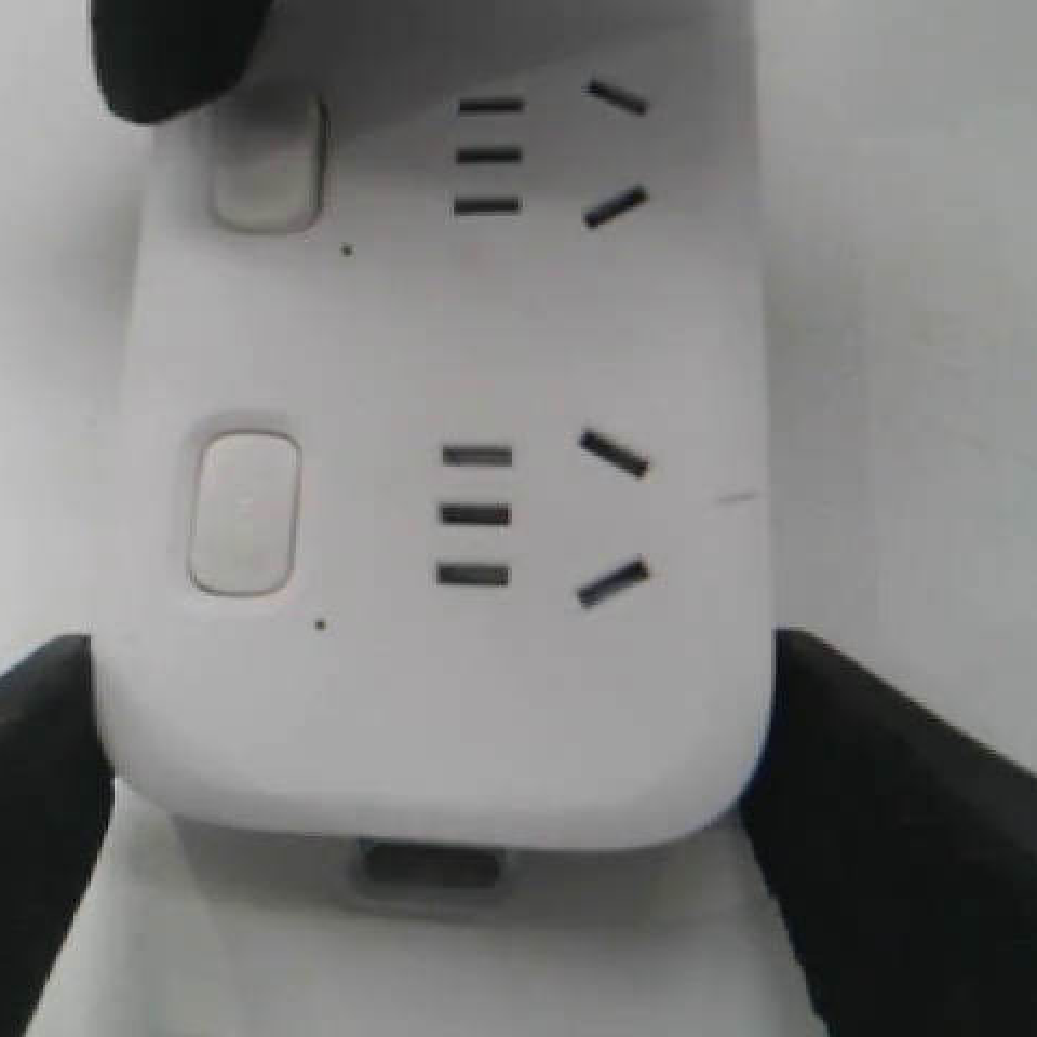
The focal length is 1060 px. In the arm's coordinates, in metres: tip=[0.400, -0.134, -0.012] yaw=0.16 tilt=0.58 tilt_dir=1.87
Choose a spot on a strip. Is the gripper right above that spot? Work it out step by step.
Strip: pixel (448, 649)
Where the gripper would land: (436, 754)
Offset right in the picture ~ 0.002 m
Offset up in the picture ~ 0.011 m
Picture right, in the arm's axes = (cos(yaw), sin(yaw)) = (cos(0.16), sin(0.16)) = (0.987, 0.159)
Picture up, in the arm's axes = (-sin(yaw), cos(yaw)) = (-0.159, 0.987)
Move = offset right * picture right + offset up * picture up = 0.002 * (0.987, 0.159) + 0.011 * (-0.159, 0.987) = (0.000, 0.011) m
New position = tip + move = (0.400, -0.134) + (0.000, 0.011) = (0.400, -0.123) m
Distance to move = sqrt(0.000**2 + 0.011**2) = 0.011 m
Lined up (within 0.02 m)? 0.011 < 0.02, so yes
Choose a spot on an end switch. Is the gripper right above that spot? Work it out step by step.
End switch: pixel (245, 510)
Where the gripper would land: (436, 754)
Offset right in the picture ~ -0.020 m
Offset up in the picture ~ 0.027 m
Picture right, in the arm's axes = (cos(yaw), sin(yaw)) = (cos(0.16), sin(0.16)) = (0.987, 0.159)
Picture up, in the arm's axes = (-sin(yaw), cos(yaw)) = (-0.159, 0.987)
Move = offset right * picture right + offset up * picture up = -0.020 * (0.987, 0.159) + 0.027 * (-0.159, 0.987) = (-0.024, 0.023) m
New position = tip + move = (0.400, -0.134) + (-0.024, 0.023) = (0.376, -0.111) m
Distance to move = sqrt((-0.024)**2 + 0.023**2) = 0.033 m
Lined up (within 0.02 m)? 0.033 >= 0.02, so no
